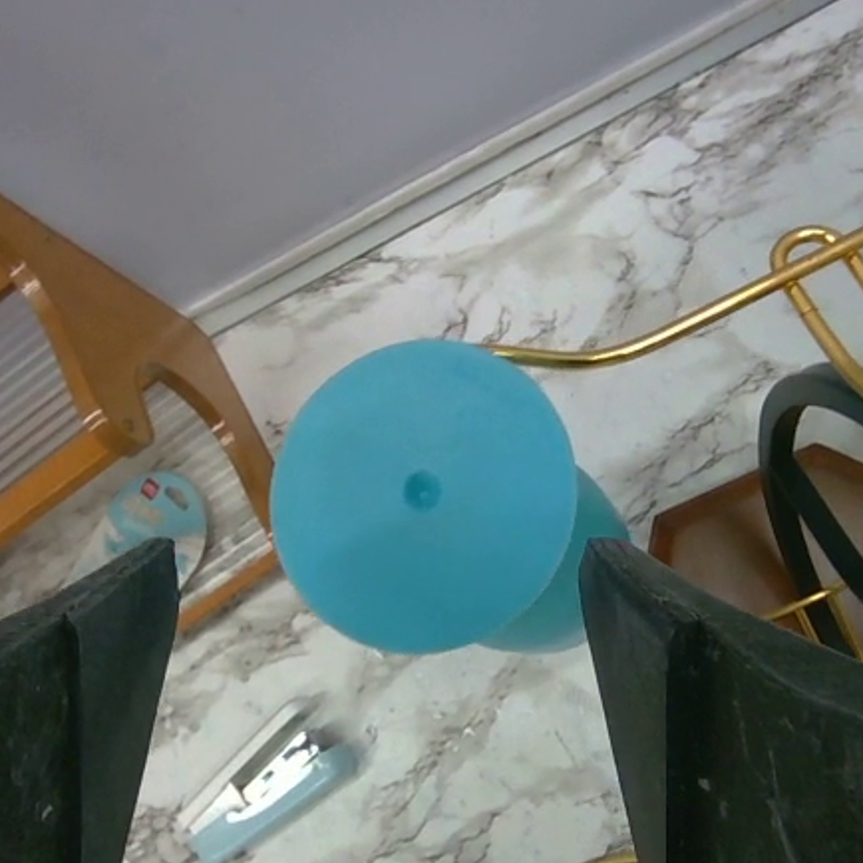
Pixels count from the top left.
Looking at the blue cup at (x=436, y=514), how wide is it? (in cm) 7cm or so.
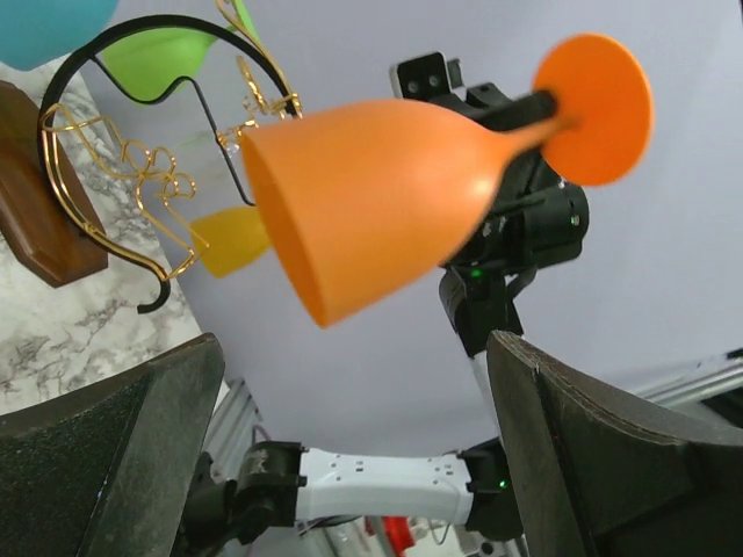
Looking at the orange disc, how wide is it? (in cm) 4cm or so.
